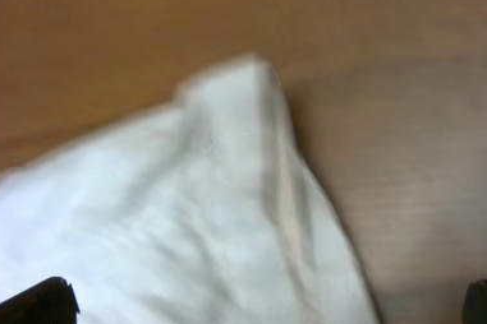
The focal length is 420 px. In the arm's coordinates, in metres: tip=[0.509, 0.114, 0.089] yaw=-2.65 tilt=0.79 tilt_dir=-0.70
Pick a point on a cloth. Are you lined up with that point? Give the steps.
Cloth: at (171, 211)
Spot straight below the gripper: (346, 289)
Offset right in the image ≈ -0.092 m
Offset up in the image ≈ 0.038 m
Image right, in the arm's axes = (cos(yaw), sin(yaw)) = (cos(-2.65), sin(-2.65)) = (-0.882, -0.472)
Image up, in the arm's axes = (-sin(yaw), cos(yaw)) = (0.472, -0.882)
Move = offset right · image right + offset up · image up = -0.092 · (-0.882, -0.472) + 0.038 · (0.472, -0.882) = (0.099, 0.010) m
Goal = tip + move = (0.509, 0.114) + (0.099, 0.010) = (0.608, 0.124) m
Distance to move = √(0.099² + 0.010²) = 0.100 m
Lined up (within 0.02 m)? 0.100 ≥ 0.02, so no
